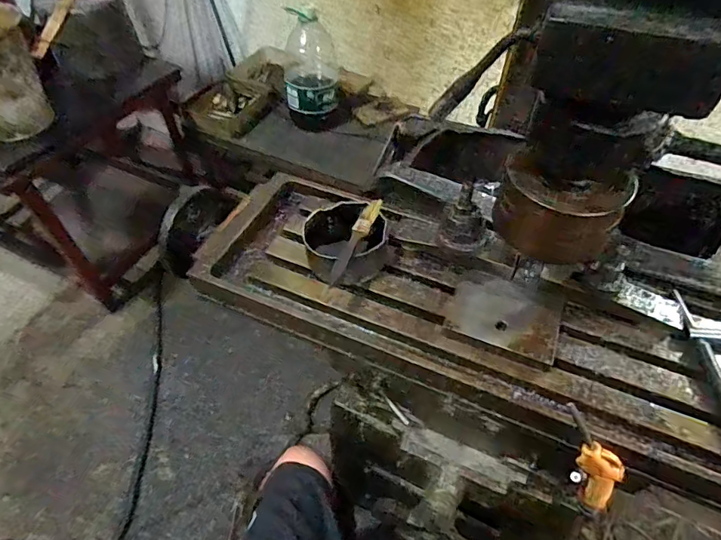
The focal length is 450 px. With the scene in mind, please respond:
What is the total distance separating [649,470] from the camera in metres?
0.466

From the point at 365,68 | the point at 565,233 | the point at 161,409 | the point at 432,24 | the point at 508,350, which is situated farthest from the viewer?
the point at 365,68

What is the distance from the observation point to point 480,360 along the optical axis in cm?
53.2

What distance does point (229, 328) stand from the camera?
1539 mm

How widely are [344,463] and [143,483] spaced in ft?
1.835

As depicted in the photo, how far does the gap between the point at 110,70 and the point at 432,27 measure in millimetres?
1062

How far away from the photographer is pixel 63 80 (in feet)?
4.194

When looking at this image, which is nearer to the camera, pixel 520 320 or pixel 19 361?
pixel 520 320

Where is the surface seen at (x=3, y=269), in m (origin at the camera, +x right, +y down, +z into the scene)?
(-1.326, -0.001, 1.677)

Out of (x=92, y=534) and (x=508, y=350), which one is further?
(x=92, y=534)

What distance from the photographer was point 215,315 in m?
1.559

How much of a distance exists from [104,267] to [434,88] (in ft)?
4.584

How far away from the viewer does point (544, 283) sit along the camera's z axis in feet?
1.853

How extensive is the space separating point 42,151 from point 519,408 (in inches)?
55.26

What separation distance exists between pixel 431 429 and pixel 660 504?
0.914 m

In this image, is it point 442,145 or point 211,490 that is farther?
point 211,490

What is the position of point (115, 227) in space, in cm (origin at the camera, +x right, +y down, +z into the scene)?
(-95.4, -16.6, 175.5)

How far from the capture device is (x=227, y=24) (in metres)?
1.945

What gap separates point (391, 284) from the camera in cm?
59.9

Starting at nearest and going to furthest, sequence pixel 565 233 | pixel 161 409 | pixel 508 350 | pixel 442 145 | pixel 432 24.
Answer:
pixel 565 233
pixel 508 350
pixel 442 145
pixel 161 409
pixel 432 24

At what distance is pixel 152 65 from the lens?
5.266ft

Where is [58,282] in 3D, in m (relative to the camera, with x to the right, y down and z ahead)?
(-1.121, 0.046, 1.677)

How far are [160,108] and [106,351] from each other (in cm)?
89.7
